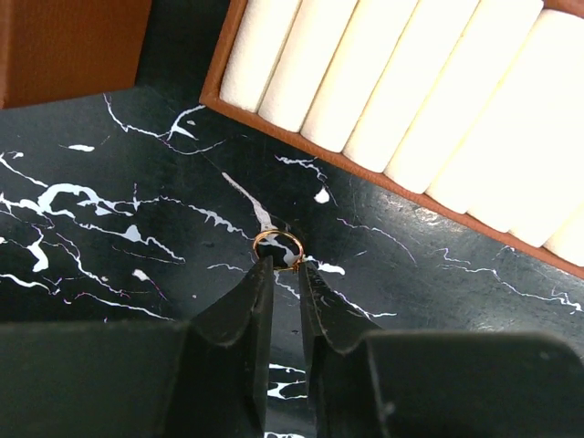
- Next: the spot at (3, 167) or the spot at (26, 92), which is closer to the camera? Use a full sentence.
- In the depth comparison of the spot at (3, 167) and the spot at (26, 92), the closer one is the spot at (26, 92).
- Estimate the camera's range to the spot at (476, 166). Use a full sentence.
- The camera depth at the spot at (476, 166) is 4.2 inches.
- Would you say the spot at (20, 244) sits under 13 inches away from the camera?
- yes
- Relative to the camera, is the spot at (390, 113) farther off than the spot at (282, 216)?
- no
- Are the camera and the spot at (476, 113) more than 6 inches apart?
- no
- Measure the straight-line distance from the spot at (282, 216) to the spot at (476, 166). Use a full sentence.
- The vector from the spot at (282, 216) to the spot at (476, 166) has a length of 2.8 inches.
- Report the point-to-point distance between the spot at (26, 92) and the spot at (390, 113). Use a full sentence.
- The estimated distance from the spot at (390, 113) to the spot at (26, 92) is 3.6 inches.
